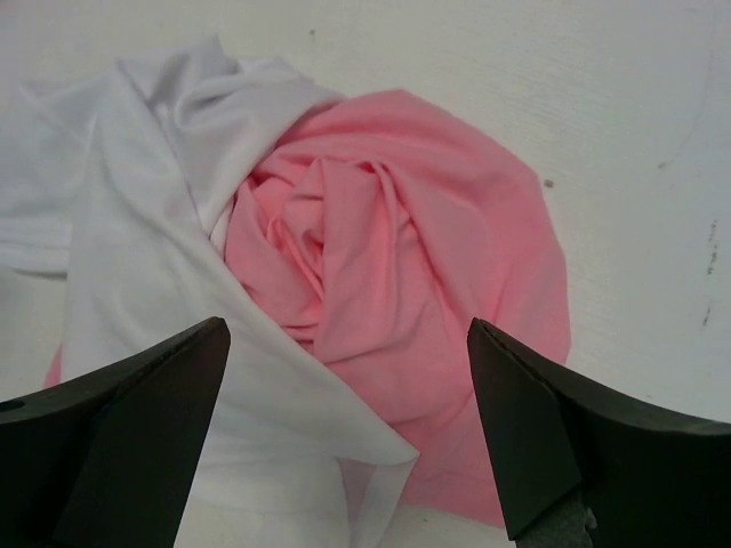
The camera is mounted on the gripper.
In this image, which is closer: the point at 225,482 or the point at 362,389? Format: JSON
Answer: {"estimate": "point at 362,389"}
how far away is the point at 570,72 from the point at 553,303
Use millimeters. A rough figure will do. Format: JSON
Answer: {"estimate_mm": 162}
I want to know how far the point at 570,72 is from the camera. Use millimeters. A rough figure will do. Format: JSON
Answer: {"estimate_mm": 306}
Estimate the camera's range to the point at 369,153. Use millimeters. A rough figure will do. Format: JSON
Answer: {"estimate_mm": 243}
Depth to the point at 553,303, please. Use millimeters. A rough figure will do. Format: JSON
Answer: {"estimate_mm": 280}
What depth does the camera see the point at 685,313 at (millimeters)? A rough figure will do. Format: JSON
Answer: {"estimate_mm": 276}
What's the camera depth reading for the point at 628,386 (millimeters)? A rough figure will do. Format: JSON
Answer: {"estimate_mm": 274}
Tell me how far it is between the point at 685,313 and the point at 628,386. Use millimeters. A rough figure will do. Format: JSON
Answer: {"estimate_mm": 58}
